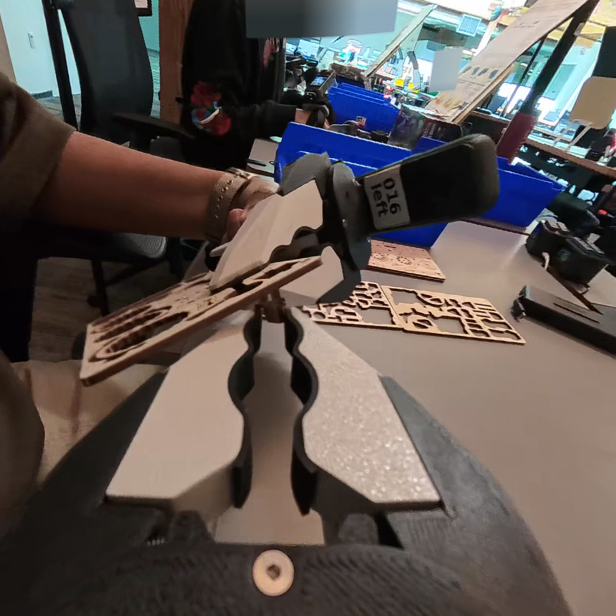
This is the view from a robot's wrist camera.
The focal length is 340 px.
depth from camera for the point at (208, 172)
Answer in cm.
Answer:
About 31.5 centimetres.
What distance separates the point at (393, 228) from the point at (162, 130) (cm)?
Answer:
roughly 93.1 centimetres
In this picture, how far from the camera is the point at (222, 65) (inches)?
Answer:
Roughly 35.7 inches.
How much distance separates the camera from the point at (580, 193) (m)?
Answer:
Roughly 2.425 metres.
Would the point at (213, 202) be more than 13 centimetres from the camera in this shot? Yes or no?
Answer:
Yes.
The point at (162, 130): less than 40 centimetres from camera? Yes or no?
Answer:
No.
